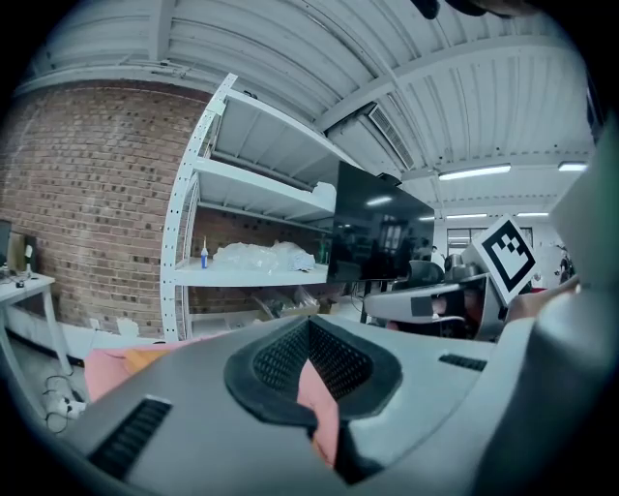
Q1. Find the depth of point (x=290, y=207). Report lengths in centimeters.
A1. 90.5 cm

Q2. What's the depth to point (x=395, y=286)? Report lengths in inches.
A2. 32.5 in

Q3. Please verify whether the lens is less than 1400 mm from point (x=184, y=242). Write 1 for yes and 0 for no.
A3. 1

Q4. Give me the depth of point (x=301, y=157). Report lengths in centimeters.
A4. 100.6 cm

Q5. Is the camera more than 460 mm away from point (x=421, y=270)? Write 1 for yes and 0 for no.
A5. 1

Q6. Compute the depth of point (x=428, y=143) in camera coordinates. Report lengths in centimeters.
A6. 155.6 cm

